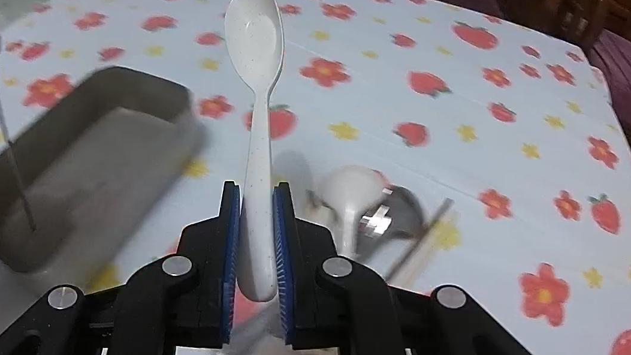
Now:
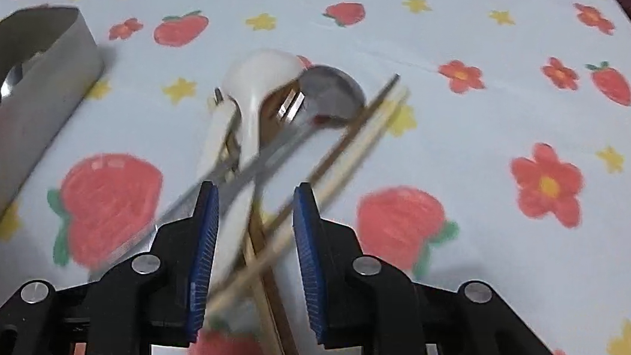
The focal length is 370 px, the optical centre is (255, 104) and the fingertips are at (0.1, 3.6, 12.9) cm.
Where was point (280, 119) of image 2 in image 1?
[368, 231]
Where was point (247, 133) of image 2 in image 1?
[345, 240]
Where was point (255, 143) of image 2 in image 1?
[352, 249]
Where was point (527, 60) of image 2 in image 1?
[544, 192]
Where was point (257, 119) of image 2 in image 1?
[354, 229]
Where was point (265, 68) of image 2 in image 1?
[359, 186]
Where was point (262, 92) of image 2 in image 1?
[357, 207]
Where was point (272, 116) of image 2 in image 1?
[362, 226]
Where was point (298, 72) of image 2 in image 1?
[382, 192]
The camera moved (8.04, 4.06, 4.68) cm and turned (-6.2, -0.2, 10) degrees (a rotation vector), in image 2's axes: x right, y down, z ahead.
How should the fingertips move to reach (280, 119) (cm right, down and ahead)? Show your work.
Match in image 1: (368, 231)
Lens distortion: too large to triangulate
Depth by eye ≈ 20.8 cm
Right of the camera = (x − centre x) × depth / focal length = (280 − 255) × 20.8 / 370 = 1.4 cm
Down from the camera = (y − centre y) × depth / focal length = (119 − 104) × 20.8 / 370 = 0.8 cm
Offset = (right, down, depth) − fingertips = (1.4, 0.8, 20.8) − (0.1, 3.6, 12.9) = (1.3, -2.8, 7.9) cm
Would closing now pinch that exact spot? no
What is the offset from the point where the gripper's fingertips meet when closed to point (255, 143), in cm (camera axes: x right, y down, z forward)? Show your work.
Match in image 1: (352, 249)
Lens distortion: too large to triangulate
Depth by eye ≈ 20.0 cm
Right of the camera = (x − centre x) × depth / focal length = (255 − 255) × 20.0 / 370 = 0.0 cm
Down from the camera = (y − centre y) × depth / focal length = (143 − 104) × 20.0 / 370 = 2.1 cm
Offset = (right, down, depth) − fingertips = (0.0, 2.1, 20.0) − (0.1, 3.6, 12.9) = (-0.1, -1.5, 7.1) cm
Would closing now pinch that exact spot? no
